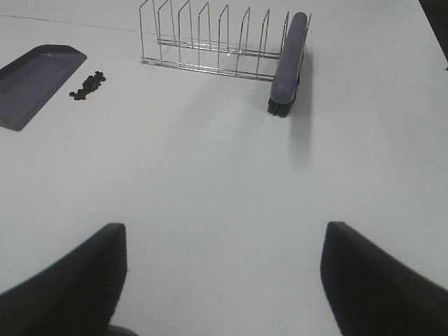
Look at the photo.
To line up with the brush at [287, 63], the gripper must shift right.
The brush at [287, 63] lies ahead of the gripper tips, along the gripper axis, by 0.42 m.
